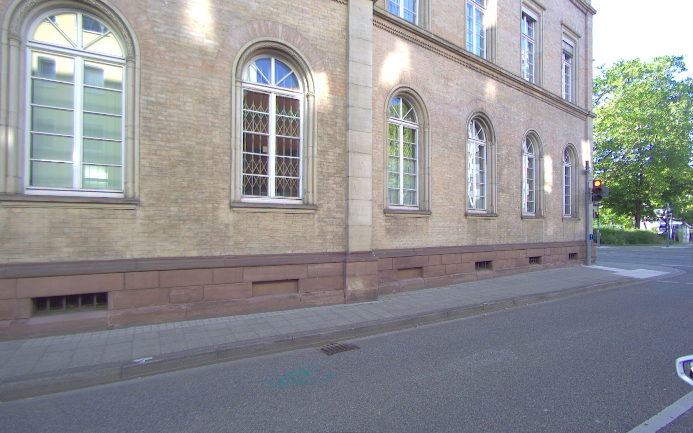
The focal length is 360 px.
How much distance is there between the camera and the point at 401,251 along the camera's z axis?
812cm

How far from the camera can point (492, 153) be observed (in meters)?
10.6

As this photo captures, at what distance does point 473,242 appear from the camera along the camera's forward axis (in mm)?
9955

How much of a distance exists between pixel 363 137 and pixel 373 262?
247cm

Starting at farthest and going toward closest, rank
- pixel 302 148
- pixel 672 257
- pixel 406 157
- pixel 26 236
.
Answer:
pixel 672 257
pixel 406 157
pixel 302 148
pixel 26 236

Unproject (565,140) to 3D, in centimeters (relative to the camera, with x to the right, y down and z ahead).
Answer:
(826, -291, 1361)

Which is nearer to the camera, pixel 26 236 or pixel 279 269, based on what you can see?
pixel 26 236

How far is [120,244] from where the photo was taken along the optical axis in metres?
5.21

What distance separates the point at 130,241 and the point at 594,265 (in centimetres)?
1460

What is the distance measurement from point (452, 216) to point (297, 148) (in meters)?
4.71

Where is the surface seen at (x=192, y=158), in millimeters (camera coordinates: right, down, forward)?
(-2494, -928, 5661)

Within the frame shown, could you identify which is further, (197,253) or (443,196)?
(443,196)

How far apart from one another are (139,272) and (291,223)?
249cm

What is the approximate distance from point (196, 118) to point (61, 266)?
2.75 m

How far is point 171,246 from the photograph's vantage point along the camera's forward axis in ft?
18.1

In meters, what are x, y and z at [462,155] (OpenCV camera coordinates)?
(3.08, -1.65, 9.62)

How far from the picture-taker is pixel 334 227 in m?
6.87

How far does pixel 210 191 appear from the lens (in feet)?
19.0

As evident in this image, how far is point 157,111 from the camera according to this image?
547 cm

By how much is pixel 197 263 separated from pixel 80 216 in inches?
65.9

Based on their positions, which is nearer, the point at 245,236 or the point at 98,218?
the point at 98,218

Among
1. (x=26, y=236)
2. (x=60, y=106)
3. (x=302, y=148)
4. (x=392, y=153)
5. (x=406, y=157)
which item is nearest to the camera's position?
(x=26, y=236)

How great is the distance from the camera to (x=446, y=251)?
911 cm
